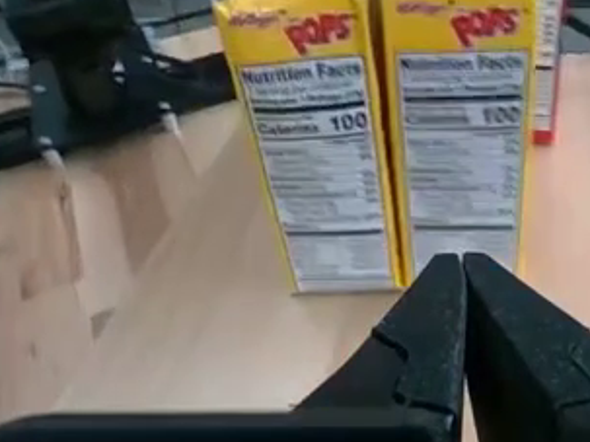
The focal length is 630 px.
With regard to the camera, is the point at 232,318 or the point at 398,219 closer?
the point at 398,219

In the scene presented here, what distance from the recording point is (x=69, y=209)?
0.563 meters

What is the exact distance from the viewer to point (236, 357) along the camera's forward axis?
233 mm

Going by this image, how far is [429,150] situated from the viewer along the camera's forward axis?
7.46 inches

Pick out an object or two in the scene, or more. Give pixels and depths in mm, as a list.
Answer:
- smooth light-wood shelf (86, 308): 472 mm

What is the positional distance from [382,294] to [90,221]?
1.185ft

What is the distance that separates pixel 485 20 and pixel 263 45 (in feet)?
0.199

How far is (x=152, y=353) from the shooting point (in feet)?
0.793

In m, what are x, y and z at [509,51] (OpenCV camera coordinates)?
(0.058, -0.046, 0.162)

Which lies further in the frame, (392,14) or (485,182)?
(485,182)

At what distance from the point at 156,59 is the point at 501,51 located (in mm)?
566

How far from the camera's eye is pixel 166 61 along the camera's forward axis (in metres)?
0.684

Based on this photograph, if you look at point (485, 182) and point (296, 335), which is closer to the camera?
point (485, 182)

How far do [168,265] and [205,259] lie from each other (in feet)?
0.049

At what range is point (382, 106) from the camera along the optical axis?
0.614 feet

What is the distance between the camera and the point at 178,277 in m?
0.268

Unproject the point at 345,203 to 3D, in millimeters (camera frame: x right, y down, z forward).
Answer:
(17, -6, 209)

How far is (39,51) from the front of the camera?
1.915 feet
